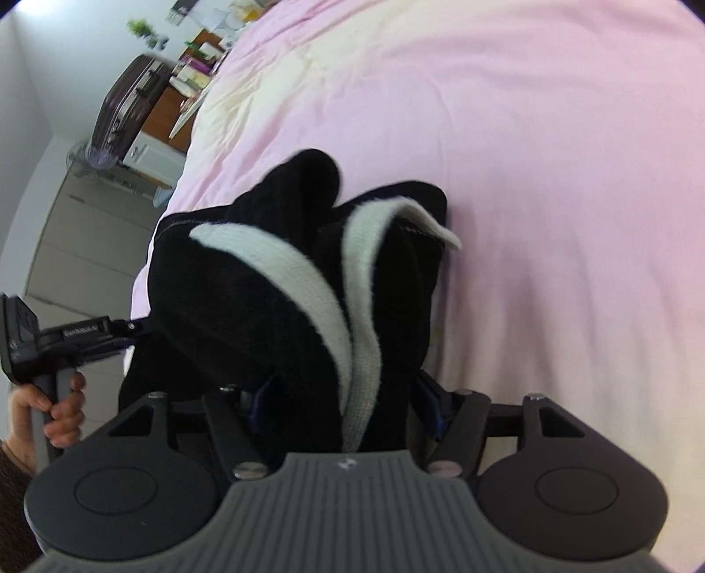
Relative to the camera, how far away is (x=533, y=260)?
138 millimetres

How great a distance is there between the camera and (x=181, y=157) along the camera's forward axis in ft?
4.360

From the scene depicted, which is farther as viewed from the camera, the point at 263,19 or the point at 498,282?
the point at 263,19

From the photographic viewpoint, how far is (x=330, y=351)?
9.5 cm

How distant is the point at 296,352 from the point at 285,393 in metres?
0.017

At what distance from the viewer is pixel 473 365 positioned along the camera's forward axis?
5.67 inches

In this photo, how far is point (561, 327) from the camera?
122 millimetres

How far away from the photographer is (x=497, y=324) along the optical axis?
14.2cm

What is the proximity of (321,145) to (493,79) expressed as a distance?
0.162 metres

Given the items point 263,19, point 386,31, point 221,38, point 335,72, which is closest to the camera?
point 386,31

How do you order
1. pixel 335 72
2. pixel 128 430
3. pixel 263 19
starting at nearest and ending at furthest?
pixel 128 430
pixel 335 72
pixel 263 19

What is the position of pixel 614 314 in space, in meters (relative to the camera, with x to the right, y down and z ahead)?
(0.112, 0.007, 0.107)

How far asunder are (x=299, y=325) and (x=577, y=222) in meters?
0.134

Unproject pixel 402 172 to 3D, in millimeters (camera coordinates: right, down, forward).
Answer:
(34, -83, 207)

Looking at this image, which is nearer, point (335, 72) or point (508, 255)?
point (508, 255)

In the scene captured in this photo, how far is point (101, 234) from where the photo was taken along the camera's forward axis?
2051mm

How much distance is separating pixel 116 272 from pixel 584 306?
9.466 feet

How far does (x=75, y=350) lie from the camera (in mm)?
213

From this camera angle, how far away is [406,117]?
0.718 feet

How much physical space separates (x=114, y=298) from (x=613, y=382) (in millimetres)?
2894

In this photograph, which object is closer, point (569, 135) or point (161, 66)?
point (569, 135)

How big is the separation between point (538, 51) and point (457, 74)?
68 millimetres

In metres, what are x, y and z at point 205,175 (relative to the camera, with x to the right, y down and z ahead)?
(-0.209, -0.175, 0.421)
